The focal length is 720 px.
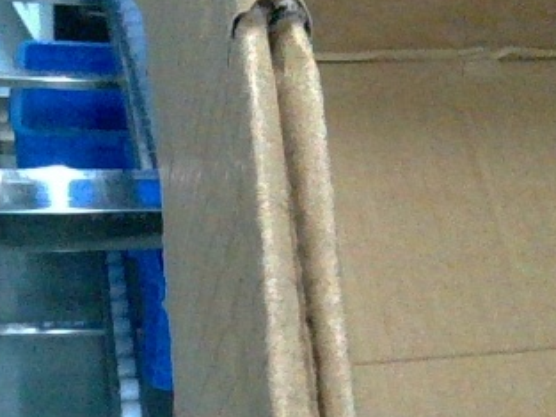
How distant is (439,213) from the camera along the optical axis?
0.32 meters

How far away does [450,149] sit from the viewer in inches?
13.21

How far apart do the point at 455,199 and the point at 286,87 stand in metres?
0.25

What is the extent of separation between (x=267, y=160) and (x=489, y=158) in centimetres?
27.4

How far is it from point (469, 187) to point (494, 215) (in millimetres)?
17

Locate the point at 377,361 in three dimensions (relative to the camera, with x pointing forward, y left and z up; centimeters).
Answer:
(27.6, -3.8, -5.9)

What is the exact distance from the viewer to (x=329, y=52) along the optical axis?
34.9 centimetres

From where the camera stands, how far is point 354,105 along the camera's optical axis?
33.9 centimetres

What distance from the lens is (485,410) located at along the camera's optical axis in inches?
10.77

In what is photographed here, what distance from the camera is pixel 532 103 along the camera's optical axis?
1.176 feet

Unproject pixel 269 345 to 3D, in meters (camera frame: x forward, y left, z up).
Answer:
(0.074, 0.001, -0.014)

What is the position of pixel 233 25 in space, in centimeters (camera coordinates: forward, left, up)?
(9.5, 0.6, 2.3)

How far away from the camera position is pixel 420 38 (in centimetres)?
35.0

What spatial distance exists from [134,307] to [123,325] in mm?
29

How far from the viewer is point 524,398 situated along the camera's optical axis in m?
0.28

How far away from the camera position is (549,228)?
32.4 centimetres
